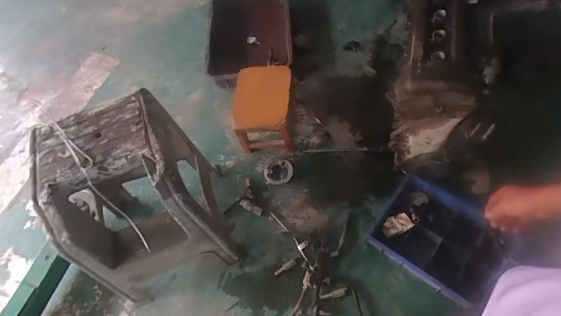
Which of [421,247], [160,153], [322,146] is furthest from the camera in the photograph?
[322,146]

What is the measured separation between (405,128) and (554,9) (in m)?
1.065

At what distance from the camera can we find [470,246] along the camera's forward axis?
4.221 ft

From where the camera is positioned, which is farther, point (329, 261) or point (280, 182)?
point (280, 182)

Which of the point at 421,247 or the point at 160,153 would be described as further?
the point at 421,247

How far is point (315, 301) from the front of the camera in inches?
48.66

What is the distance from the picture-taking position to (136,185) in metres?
1.452

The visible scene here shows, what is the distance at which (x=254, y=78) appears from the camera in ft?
4.665

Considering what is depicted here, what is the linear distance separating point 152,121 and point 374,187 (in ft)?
3.018

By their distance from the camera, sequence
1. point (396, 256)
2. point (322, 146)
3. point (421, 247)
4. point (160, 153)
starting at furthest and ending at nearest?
1. point (322, 146)
2. point (421, 247)
3. point (396, 256)
4. point (160, 153)

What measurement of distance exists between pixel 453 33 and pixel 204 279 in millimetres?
1205

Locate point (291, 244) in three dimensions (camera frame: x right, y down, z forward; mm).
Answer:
(43, 330, 1351)

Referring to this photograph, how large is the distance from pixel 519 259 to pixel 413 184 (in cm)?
42.3

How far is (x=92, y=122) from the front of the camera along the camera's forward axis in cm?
96.6

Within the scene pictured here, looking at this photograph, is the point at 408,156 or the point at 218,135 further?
the point at 218,135

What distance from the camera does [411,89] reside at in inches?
37.22

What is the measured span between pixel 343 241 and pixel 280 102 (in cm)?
66.1

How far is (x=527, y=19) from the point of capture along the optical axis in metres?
1.580

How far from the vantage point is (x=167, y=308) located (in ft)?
4.409

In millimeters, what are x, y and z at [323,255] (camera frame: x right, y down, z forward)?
(159, 362, 1309)

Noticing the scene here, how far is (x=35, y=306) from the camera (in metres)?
1.253

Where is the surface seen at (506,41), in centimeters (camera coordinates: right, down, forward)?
(101.0, -51.9, 157.7)

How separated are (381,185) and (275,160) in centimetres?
46.1
